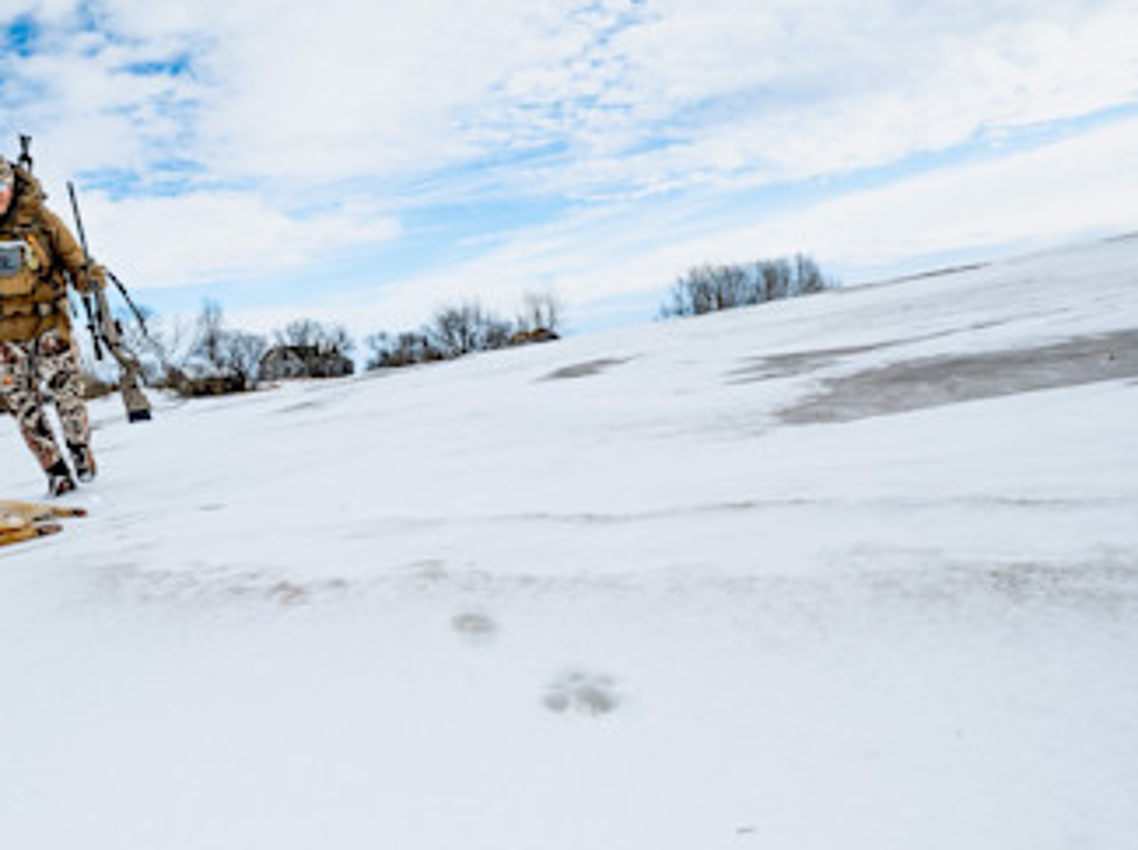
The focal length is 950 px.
depth to the hunter near (22, 309) (m) ... 4.4
distance from camera to the camouflage jacket near (36, 281) (m) ... 4.4
the point at (47, 362) observed depth (m) ... 4.6
